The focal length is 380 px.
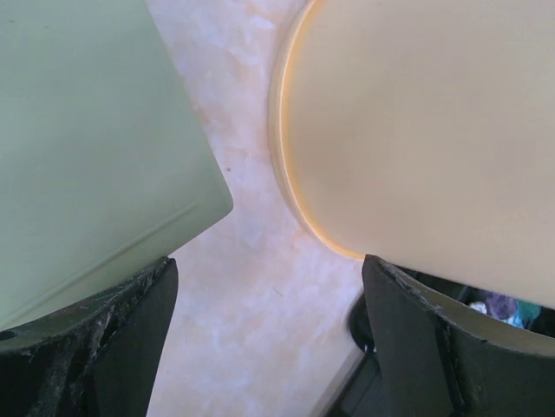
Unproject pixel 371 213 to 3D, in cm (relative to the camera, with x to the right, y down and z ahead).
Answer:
(5.6, 0.3, 22.4)

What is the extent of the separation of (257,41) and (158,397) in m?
0.24

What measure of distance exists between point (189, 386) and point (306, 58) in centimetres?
23.1

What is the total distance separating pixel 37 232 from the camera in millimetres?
117

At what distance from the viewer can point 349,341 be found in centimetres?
35.4

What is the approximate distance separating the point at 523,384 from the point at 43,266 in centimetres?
12.8

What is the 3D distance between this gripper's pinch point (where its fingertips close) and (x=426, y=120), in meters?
0.10

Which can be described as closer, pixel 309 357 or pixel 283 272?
pixel 283 272

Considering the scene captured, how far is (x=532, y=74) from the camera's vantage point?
0.14m

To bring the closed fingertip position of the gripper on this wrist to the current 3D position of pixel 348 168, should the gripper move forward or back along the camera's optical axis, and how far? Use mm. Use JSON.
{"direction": "forward", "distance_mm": 71}

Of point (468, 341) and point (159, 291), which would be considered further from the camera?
point (159, 291)

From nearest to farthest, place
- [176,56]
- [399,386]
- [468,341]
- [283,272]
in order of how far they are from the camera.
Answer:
[468,341] < [399,386] < [176,56] < [283,272]

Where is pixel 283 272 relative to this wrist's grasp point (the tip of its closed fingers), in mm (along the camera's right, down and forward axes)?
(8, 28, 141)

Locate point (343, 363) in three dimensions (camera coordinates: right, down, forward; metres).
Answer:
(0.063, 0.147, 0.353)

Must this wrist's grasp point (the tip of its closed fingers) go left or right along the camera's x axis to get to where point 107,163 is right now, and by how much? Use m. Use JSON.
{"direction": "left", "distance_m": 0.053}

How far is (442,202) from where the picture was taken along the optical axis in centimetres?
18.3

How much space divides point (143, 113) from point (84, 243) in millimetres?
48

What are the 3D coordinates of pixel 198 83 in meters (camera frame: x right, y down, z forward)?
(-0.048, -0.075, 0.226)

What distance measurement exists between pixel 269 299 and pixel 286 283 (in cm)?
1.9

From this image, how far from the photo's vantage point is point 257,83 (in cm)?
25.0

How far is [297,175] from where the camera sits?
25.9 centimetres

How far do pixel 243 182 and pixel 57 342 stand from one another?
193 mm

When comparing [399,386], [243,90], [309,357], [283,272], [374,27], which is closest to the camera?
[399,386]

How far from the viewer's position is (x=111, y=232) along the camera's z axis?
129 millimetres

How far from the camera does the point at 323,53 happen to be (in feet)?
0.74

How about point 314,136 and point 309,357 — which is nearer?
point 314,136

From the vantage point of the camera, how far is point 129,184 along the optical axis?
0.426 feet
